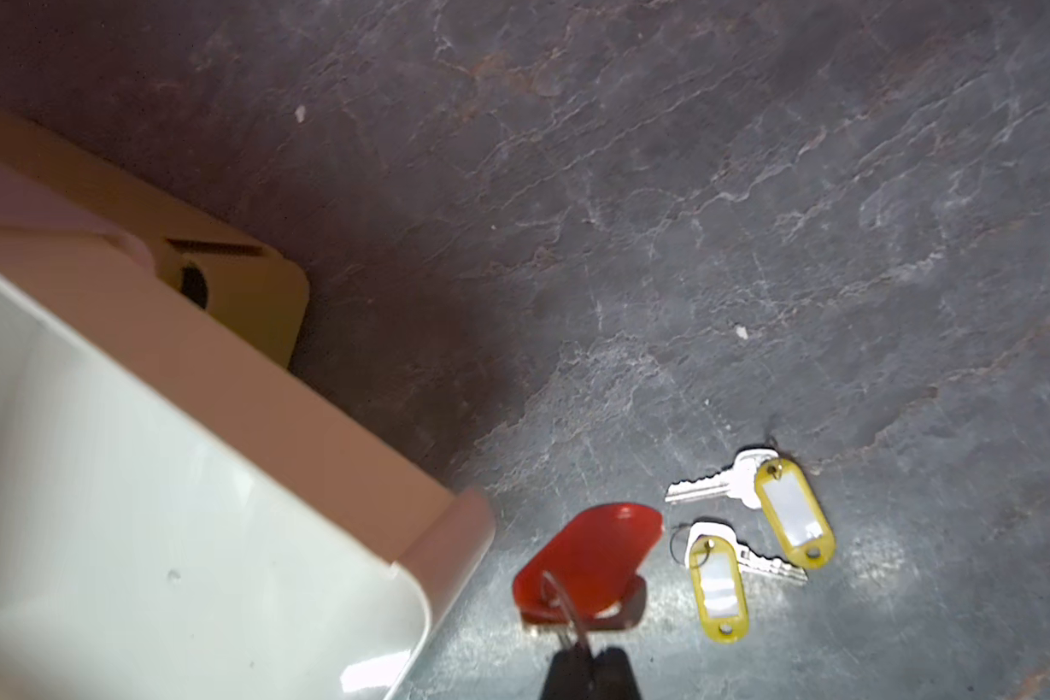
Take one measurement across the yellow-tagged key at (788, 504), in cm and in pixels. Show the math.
True span ≈ 5.0 cm
Edges: (767, 461), (820, 566)
Apparent span = √((820 − 767)² + (566 − 461)²) = 118 px
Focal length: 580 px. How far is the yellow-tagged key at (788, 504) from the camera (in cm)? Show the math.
Distance = focal length × true span ÷ apparent span = 580 × 5.0 ÷ 118 = 24.6 cm
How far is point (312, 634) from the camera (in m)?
0.22
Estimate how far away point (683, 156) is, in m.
0.25
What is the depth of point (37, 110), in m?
0.31
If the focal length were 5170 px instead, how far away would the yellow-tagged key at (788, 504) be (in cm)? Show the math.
Distance = focal length × true span ÷ apparent span = 5170 × 5.0 ÷ 118 = 219.1 cm
